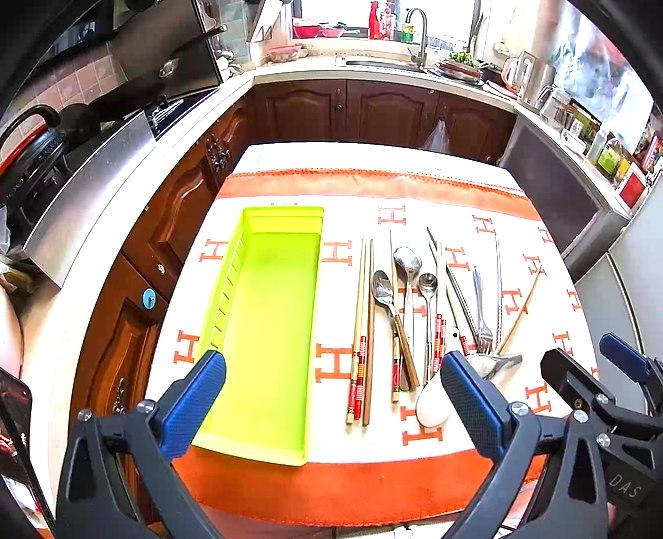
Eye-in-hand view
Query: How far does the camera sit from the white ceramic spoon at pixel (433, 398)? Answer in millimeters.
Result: approx. 225mm
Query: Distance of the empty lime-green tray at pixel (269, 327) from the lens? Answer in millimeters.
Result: approx. 282mm
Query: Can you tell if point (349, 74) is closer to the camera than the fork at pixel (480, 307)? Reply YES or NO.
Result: NO
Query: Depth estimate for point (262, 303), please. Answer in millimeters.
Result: approx. 299mm
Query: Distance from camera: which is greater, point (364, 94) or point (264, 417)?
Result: point (364, 94)
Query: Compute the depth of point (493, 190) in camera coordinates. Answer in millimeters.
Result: approx. 437mm
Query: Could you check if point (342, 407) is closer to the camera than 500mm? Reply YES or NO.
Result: YES
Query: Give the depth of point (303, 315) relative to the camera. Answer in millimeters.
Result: approx. 291mm
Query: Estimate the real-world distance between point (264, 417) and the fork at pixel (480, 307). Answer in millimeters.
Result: approx. 292mm
